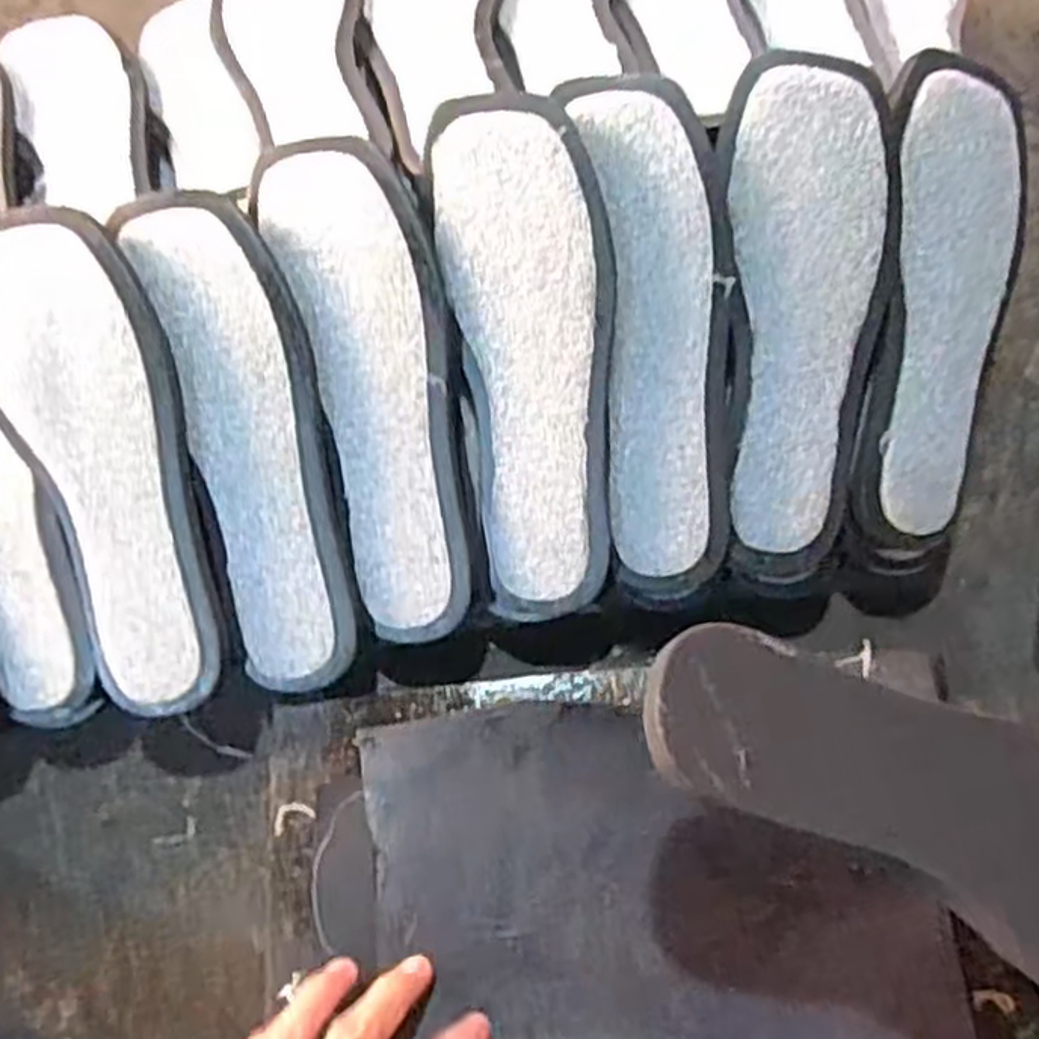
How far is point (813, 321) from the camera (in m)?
0.480
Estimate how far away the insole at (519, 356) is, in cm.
47.8
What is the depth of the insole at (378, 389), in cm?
48.2
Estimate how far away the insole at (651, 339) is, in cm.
48.1
